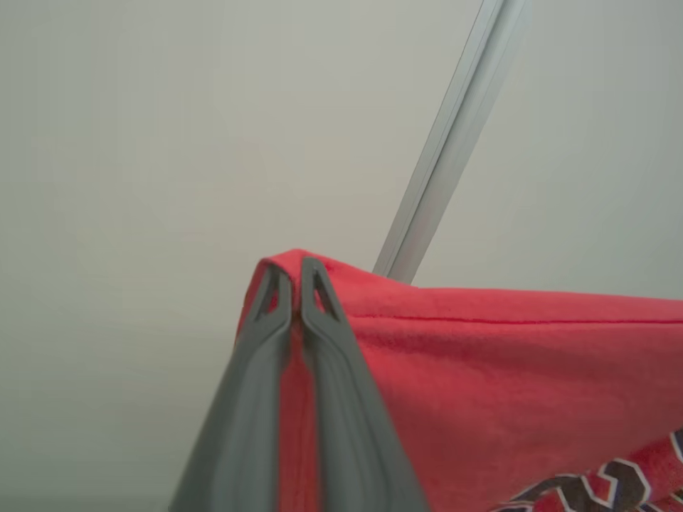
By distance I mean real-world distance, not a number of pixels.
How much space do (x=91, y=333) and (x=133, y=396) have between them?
4.22 inches

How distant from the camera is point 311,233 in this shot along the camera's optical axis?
17.74 inches

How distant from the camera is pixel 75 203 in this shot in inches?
13.59

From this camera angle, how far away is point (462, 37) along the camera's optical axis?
0.429 meters

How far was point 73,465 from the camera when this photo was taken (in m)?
0.448

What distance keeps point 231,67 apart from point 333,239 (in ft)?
0.769

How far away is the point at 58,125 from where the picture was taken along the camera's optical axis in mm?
315

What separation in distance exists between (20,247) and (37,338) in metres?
0.115

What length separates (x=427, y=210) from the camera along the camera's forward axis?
505 millimetres

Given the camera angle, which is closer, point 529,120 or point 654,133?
point 529,120

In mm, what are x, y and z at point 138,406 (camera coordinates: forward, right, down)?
(451, -276, 206)

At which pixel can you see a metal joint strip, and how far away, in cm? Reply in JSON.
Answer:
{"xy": [447, 150], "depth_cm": 48.1}

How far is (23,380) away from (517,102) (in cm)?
73.3

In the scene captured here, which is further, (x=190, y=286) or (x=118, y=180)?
(x=190, y=286)

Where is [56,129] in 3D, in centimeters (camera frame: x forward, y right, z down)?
(31.5, -28.7, -12.9)

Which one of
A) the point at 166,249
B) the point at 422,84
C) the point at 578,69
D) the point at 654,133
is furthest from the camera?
the point at 654,133

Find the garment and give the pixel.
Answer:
(525, 370)

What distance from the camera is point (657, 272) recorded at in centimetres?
71.4

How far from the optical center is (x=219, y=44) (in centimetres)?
34.1
